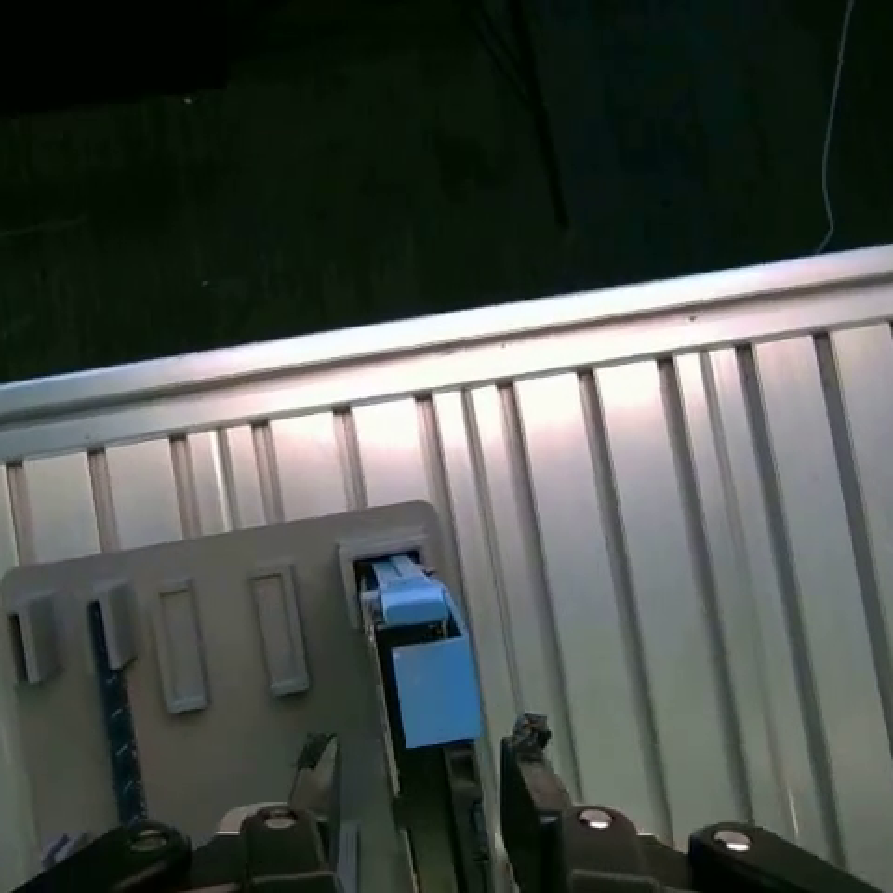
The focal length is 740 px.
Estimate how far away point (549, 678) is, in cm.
35.1
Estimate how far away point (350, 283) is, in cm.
115.9
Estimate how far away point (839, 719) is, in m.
0.35
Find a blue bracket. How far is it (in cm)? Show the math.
Position in the image: (436, 678)
Opposite edges: (391, 657), (469, 639)
Apparent span = sqrt((469 - 391)^2 + (657 - 639)^2) = 80 px
Actual span ≈ 2.1 cm
Distance = focal length * actual span / apparent span = 740 * 2.1 / 80 = 19.4 cm
